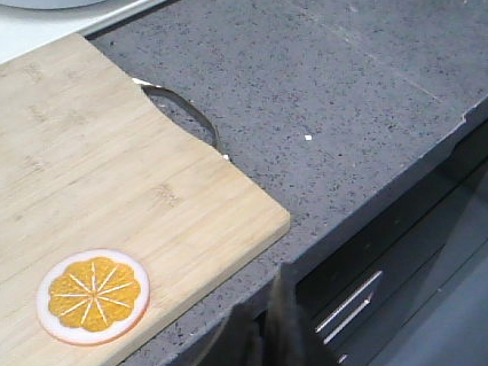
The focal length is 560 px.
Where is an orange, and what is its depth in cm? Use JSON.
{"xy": [94, 295], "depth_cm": 31.1}
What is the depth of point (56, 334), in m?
0.296
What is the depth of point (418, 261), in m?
0.786
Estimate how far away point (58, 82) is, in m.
0.415
